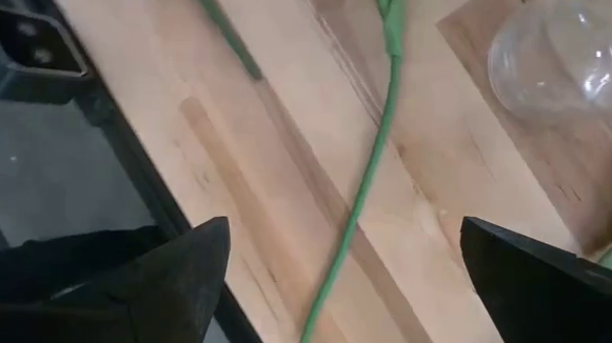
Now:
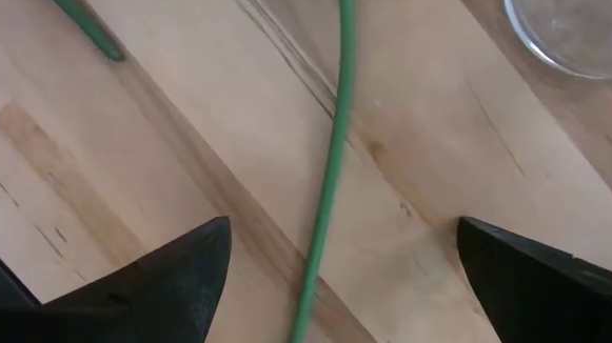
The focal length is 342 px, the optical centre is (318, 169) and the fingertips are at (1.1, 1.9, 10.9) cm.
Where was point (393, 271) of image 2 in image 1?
[404, 227]
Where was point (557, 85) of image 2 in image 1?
[518, 125]
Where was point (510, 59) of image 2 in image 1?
[490, 107]
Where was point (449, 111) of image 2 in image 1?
[450, 133]
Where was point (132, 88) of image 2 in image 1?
[264, 100]
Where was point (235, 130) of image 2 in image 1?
[320, 128]
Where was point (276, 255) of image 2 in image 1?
[334, 208]
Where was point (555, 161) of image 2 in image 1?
[514, 172]
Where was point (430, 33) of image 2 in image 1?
[443, 86]
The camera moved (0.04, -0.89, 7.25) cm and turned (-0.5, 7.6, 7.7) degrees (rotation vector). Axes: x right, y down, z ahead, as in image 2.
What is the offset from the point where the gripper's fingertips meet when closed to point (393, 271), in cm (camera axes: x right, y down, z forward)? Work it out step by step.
Match in image 1: (404, 227)
Lens distortion: small
Without the rotation = (404, 227) rotated by (0.5, -7.6, -7.7) degrees = (364, 214)
Parallax in y = 214 − 271 = -57 px
Pixels from centre = 214 − 169 = 45 px
Depth = (focal length × move down − pixels from centre × move ahead) / parallax = (342 × (-0.89) − 45 × 7.25) / (-57) = (-304.38 − 326.25) / (-57) = -630.63 / (-57) = 11.1 cm
Right of the camera = (x − centre x) × depth / focal length = (393 − 318) × 11.1 / 342 = 2.4 cm
Down from the camera = (y − centre y) × depth / focal length = (271 − 169) × 11.1 / 342 = 3.3 cm
Offset = (right, down, depth) − fingertips = (2.4, 3.3, 11.1) − (1.1, 1.9, 10.9) = (1.3, 1.4, 0.2) cm
If I closed now, would that point be between the fingertips? maybe
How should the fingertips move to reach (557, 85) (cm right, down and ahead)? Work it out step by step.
Match in image 1: (518, 125)
Lens distortion: small
Without the rotation = (518, 125) rotated by (0.5, -7.6, -7.7) degrees = (454, 103)
Parallax in x = 454 − 557 = -103 px
Pixels from centre = 454 − 318 = 136 px
Depth = (focal length × move right − pixels from centre × move ahead) / parallax = (342 × 0.04 − 136 × 7.25) / (-103) = (13.68 − 986) / (-103) = -972.32 / (-103) = 9.4 cm
Right of the camera = (x − centre x) × depth / focal length = (557 − 318) × 9.4 / 342 = 6.6 cm
Down from the camera = (y − centre y) × depth / focal length = (85 − 169) × 9.4 / 342 = -2.3 cm
Offset = (right, down, depth) − fingertips = (6.6, -2.3, 9.4) − (1.1, 1.9, 10.9) = (5.5, -4.2, -1.5) cm
If I closed now, would that point be between the fingertips? no
